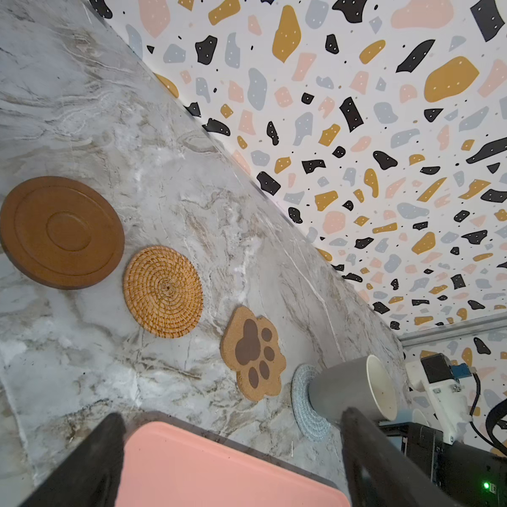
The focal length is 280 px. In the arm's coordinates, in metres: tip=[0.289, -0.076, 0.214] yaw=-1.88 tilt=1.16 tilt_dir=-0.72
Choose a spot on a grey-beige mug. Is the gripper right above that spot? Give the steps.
Grey-beige mug: at (341, 389)
Where the gripper would land: (48, 442)
Offset right in the image ~ 0.337 m
Offset up in the image ~ 0.059 m
Image right, in the arm's axes = (cos(yaw), sin(yaw)) = (cos(-1.88), sin(-1.88)) = (-0.304, -0.953)
Image up, in the arm's axes = (-sin(yaw), cos(yaw)) = (0.953, -0.304)
Move = offset right * image right + offset up * image up = 0.337 * (-0.304, -0.953) + 0.059 * (0.953, -0.304) = (-0.046, -0.339) m
New position = tip + move = (0.289, -0.076) + (-0.046, -0.339) = (0.243, -0.415) m
Distance to move = sqrt((-0.046)**2 + (-0.339)**2) = 0.342 m
Lined up (within 0.02 m)? 0.342 >= 0.02, so no
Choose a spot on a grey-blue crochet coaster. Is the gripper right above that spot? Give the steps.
Grey-blue crochet coaster: at (301, 398)
Where the gripper would land: (48, 442)
Offset right in the image ~ 0.332 m
Offset up in the image ~ 0.055 m
Image right, in the arm's axes = (cos(yaw), sin(yaw)) = (cos(-1.88), sin(-1.88)) = (-0.304, -0.953)
Image up, in the arm's axes = (-sin(yaw), cos(yaw)) = (0.953, -0.304)
Move = offset right * image right + offset up * image up = 0.332 * (-0.304, -0.953) + 0.055 * (0.953, -0.304) = (-0.049, -0.333) m
New position = tip + move = (0.289, -0.076) + (-0.049, -0.333) = (0.240, -0.409) m
Distance to move = sqrt((-0.049)**2 + (-0.333)**2) = 0.337 m
Lined up (within 0.02 m)? 0.337 >= 0.02, so no
